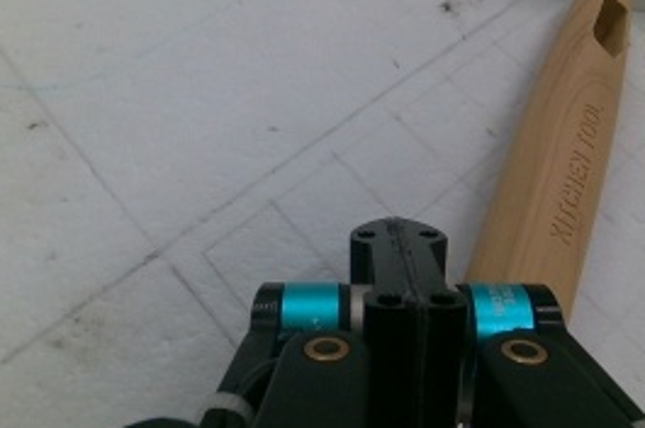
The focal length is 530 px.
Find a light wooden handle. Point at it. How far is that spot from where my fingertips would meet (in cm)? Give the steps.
Where the fingertips would meet: pixel (388, 275), depth ≈ 11.4 cm
Light wooden handle: pixel (534, 234), depth ≈ 9.8 cm
Forward = object depth - fingertip depth = 9.8 - 11.4 = -1.6 cm
Right of the fingertips ≈ 2.6 cm
Down from the fingertips ≈ -0.9 cm
Straight-line distance = √(forward² + right² + down²) = √((-1.6)² + 2.6² + (-0.9)²) = 3.2 cm
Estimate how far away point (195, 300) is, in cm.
11.3
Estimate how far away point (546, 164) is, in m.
0.114
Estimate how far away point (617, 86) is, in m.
0.137
